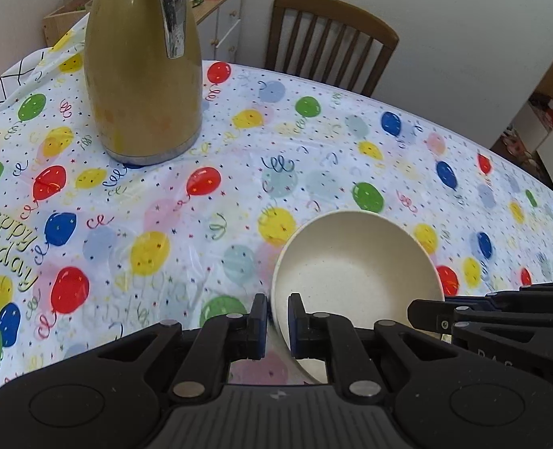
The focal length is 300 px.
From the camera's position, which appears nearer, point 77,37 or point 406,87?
point 77,37

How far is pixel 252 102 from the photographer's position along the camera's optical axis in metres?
0.429

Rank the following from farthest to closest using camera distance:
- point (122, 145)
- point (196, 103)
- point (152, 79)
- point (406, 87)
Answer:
1. point (406, 87)
2. point (196, 103)
3. point (122, 145)
4. point (152, 79)

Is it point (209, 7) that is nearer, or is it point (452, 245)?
point (452, 245)

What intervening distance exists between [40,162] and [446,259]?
529mm

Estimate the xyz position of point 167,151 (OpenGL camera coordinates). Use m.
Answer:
(-0.129, 0.086, -0.331)

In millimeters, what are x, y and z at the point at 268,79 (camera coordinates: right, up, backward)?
(-13, 234, -446)

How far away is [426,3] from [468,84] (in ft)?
1.327

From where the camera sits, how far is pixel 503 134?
2080 mm

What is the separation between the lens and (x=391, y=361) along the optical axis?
0.246ft

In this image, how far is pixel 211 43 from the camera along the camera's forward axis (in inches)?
27.72

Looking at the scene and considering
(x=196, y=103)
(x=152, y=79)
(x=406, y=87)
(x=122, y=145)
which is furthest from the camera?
(x=406, y=87)

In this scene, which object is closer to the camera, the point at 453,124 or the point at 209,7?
the point at 209,7

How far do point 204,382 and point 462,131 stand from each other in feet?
4.904

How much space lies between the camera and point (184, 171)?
1.068 feet

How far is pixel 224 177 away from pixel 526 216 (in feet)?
1.815

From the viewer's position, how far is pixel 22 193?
0.851ft

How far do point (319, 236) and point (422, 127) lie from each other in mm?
394

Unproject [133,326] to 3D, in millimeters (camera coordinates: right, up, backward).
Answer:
(-127, -90, -234)

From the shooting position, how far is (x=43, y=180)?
277mm

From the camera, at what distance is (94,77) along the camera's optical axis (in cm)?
23.6

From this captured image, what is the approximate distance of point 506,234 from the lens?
1.287 feet

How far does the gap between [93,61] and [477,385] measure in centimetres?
34.6
